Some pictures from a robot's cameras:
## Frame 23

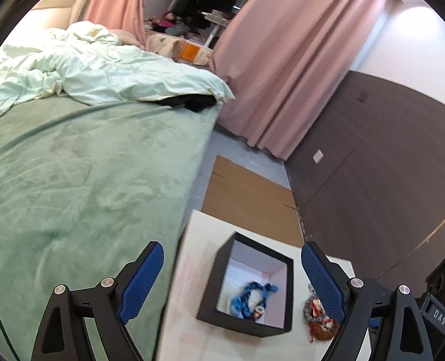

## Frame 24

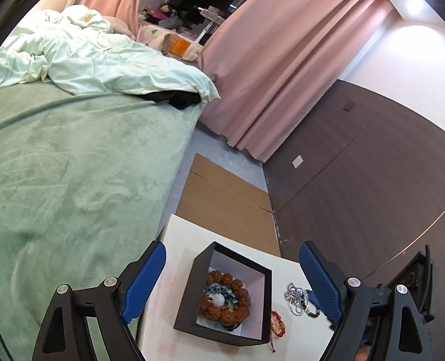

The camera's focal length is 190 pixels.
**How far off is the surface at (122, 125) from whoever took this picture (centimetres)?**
37.4

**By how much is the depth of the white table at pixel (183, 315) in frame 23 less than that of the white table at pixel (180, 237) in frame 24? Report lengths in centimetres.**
9.5

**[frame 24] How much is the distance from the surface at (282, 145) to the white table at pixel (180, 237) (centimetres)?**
157.8

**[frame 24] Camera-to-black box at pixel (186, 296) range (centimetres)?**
19.3

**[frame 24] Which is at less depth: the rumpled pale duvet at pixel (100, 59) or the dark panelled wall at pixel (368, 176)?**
rumpled pale duvet

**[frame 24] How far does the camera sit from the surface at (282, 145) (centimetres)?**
166.7

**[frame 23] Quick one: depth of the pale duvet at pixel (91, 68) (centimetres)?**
40.3

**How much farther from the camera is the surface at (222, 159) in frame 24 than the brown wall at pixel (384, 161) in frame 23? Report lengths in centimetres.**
77.5

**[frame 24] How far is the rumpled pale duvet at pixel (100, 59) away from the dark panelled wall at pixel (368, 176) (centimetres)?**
123.4

